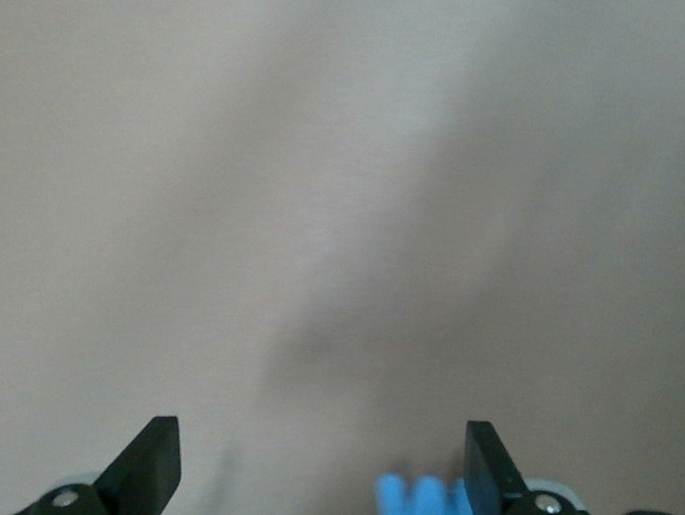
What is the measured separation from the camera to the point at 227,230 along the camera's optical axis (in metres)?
0.219

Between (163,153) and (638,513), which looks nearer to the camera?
(638,513)

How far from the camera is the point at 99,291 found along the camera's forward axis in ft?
0.712

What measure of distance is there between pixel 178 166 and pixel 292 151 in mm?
52

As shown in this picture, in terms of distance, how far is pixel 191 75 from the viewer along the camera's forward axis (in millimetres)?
236

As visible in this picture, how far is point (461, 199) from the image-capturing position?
0.215 metres

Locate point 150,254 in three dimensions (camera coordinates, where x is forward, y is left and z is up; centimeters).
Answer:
(21.9, 8.4, 0.1)

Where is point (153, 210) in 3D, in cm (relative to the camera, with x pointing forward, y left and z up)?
(22.3, 8.5, 2.1)

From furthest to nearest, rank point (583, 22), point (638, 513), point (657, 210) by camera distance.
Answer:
point (583, 22)
point (657, 210)
point (638, 513)

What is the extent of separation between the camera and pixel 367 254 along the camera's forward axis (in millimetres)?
212

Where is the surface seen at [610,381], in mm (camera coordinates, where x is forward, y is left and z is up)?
(195, -108, -50)

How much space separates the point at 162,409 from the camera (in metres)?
0.205

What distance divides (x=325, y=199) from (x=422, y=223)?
0.044 meters

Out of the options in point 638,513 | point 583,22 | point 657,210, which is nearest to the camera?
point 638,513

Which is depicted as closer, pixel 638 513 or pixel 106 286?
pixel 638 513

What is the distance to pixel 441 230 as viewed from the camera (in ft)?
0.697

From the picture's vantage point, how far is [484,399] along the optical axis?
19.7 cm

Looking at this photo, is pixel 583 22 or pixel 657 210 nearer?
pixel 657 210

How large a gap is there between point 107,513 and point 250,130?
16.8 centimetres

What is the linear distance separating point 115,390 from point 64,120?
0.129 metres

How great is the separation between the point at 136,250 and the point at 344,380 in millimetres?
108

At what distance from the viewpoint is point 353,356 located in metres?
0.204

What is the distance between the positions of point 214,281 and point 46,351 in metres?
0.078
